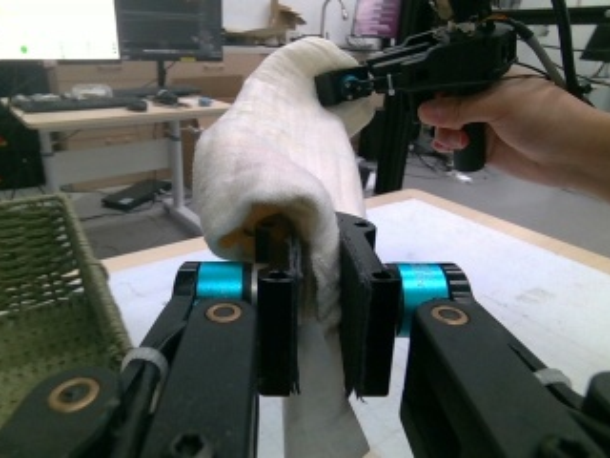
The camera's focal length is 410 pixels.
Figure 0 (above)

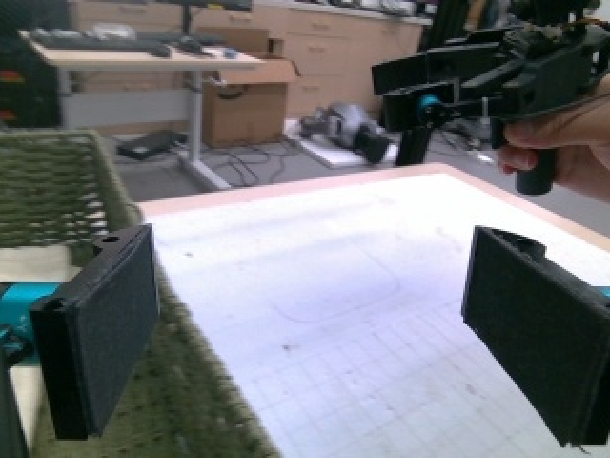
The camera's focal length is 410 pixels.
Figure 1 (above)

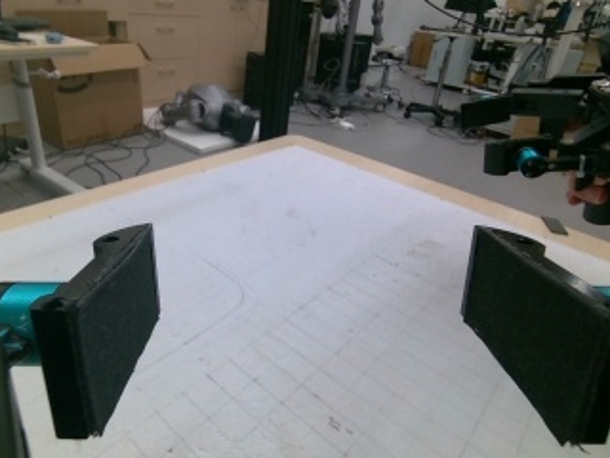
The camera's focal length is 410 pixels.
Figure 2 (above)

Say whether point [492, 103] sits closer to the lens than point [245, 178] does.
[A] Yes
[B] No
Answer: [A] Yes
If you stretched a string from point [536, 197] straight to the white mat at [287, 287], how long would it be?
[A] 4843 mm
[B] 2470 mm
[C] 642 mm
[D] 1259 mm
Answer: [B] 2470 mm
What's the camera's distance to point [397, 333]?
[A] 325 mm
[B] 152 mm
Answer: [A] 325 mm
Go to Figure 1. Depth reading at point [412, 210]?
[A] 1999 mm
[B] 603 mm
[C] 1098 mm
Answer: [B] 603 mm
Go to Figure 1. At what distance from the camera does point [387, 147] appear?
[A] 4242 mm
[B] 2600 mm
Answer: [B] 2600 mm
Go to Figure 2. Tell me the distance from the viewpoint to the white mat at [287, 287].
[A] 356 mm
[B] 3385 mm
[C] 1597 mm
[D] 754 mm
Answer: [A] 356 mm
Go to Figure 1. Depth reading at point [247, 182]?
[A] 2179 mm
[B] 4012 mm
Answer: [A] 2179 mm
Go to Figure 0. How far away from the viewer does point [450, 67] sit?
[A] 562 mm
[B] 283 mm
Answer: [B] 283 mm
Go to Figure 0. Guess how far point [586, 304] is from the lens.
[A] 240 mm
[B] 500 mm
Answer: [B] 500 mm
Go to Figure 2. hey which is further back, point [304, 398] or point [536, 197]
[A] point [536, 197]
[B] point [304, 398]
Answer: [A] point [536, 197]
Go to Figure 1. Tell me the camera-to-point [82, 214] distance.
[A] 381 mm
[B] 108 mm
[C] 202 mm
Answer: [A] 381 mm
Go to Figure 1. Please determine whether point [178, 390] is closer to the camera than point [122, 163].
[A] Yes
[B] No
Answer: [A] Yes
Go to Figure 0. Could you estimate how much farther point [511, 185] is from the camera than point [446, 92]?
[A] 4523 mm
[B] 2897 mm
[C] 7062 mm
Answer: [B] 2897 mm
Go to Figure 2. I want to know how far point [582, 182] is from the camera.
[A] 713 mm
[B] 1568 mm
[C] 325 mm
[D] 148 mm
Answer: [C] 325 mm
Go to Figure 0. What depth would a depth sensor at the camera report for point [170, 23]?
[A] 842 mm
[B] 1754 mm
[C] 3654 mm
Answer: [B] 1754 mm
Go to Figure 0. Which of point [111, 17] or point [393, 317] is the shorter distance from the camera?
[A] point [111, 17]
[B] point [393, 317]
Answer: [B] point [393, 317]
